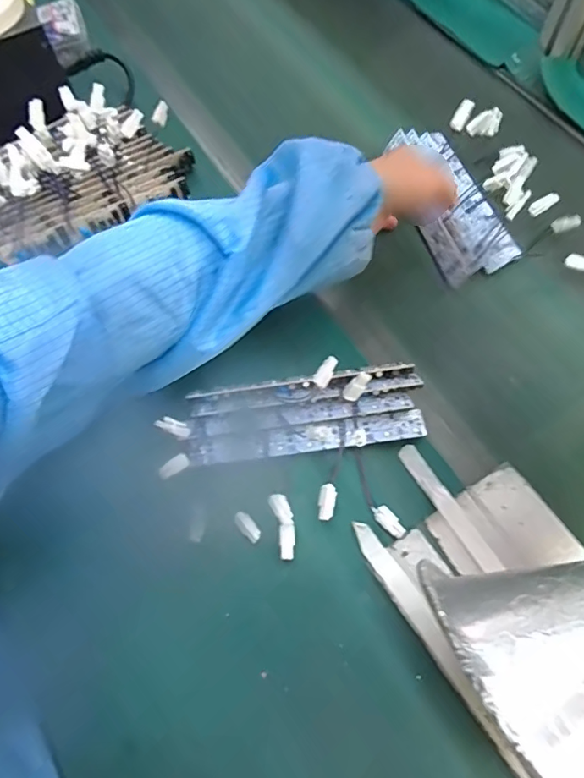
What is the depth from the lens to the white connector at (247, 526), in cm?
37.3
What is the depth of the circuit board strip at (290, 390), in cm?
41.2
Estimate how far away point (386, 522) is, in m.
0.37
